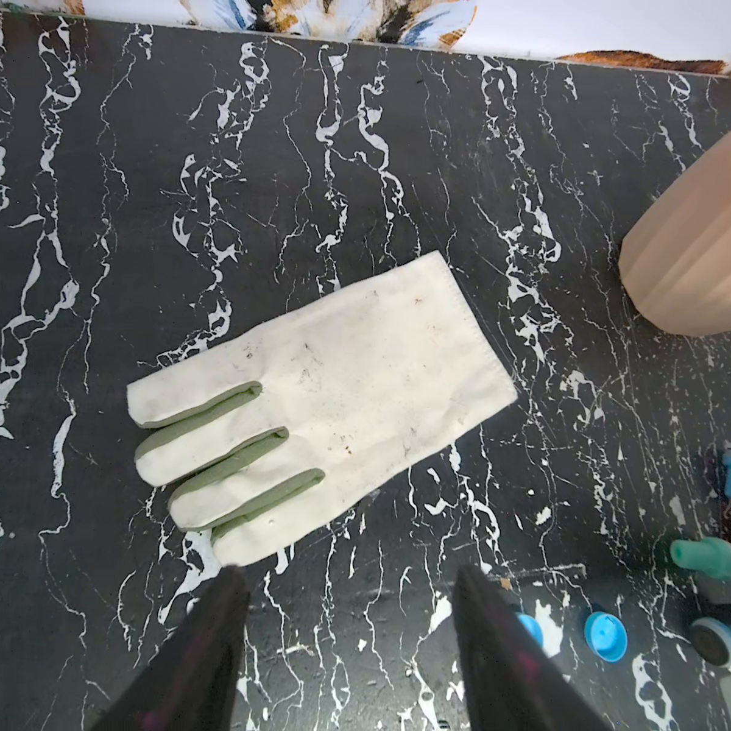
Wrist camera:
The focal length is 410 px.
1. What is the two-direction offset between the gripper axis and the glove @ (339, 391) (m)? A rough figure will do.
0.01 meters to the left, then 0.06 meters down.
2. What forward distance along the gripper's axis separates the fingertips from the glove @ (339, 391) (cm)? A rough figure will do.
19 centimeters.
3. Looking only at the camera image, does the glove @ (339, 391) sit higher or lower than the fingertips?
Higher.
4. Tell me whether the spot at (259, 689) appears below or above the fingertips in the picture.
Below.
